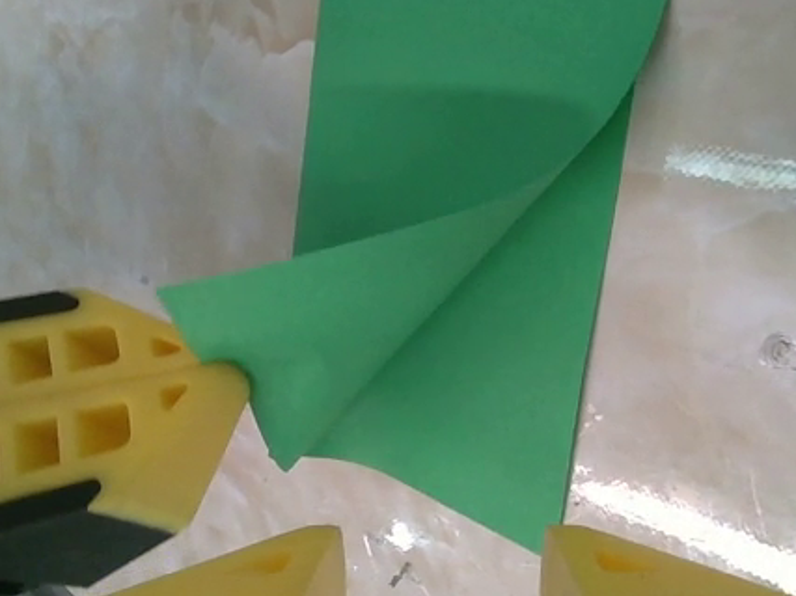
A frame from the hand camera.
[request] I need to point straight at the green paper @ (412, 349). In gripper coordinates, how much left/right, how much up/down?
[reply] Left: 0.8 cm, down: 3.0 cm
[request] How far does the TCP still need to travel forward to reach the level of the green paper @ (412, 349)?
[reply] Around 10.2 cm
